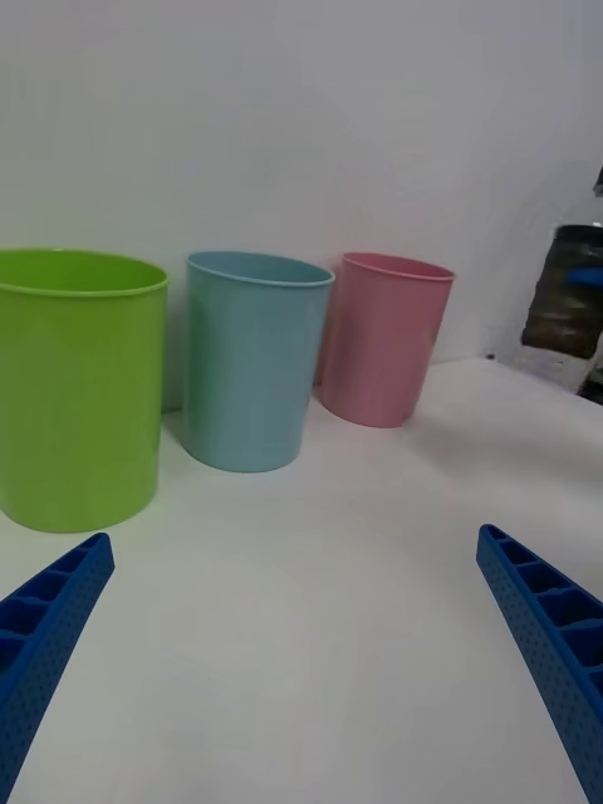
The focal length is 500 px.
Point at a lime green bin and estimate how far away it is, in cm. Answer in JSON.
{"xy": [82, 358], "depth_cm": 35.8}
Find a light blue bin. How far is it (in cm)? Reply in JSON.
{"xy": [251, 342], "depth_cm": 46.6}
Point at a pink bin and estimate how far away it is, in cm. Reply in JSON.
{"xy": [383, 331], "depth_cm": 62.3}
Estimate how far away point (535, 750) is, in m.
0.313
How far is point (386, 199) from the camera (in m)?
0.709
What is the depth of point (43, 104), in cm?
43.0
